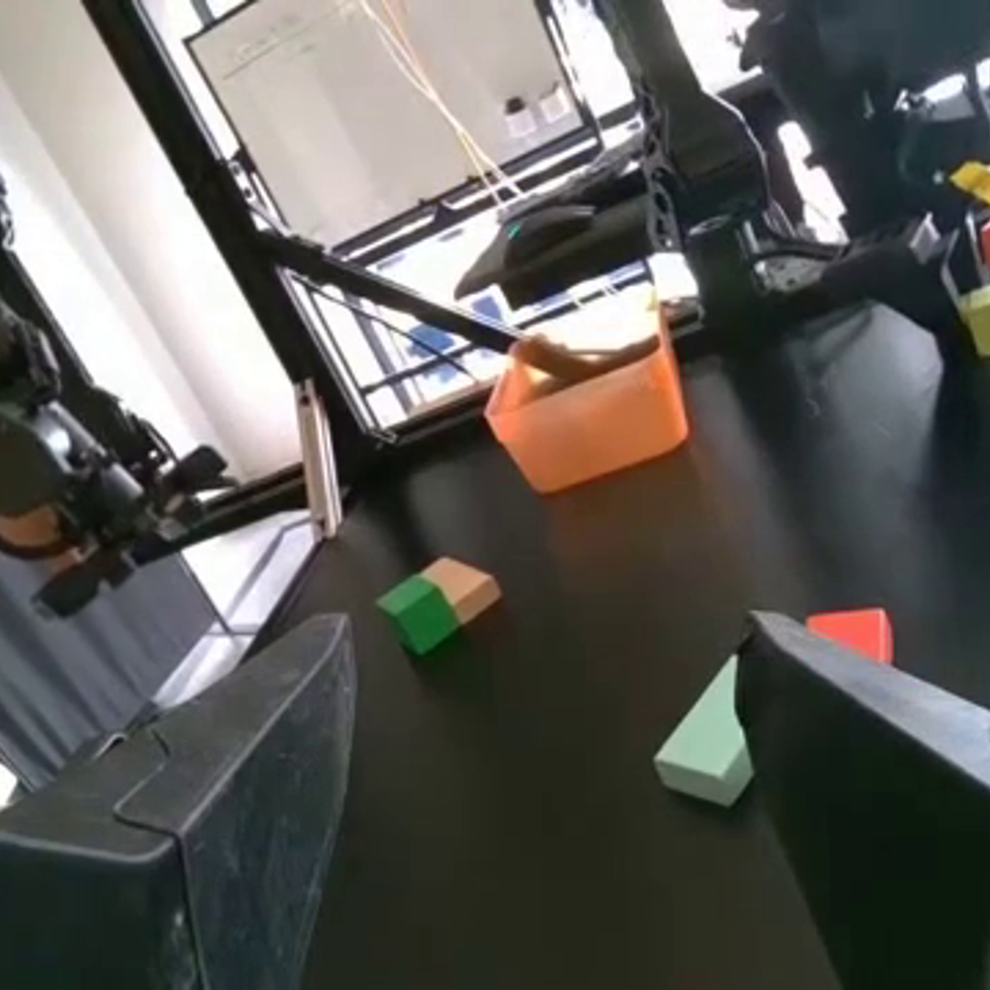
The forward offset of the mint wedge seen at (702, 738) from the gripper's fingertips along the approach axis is 18.0 cm.
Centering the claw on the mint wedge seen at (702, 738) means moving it 7.3 cm to the right and 14.3 cm down.
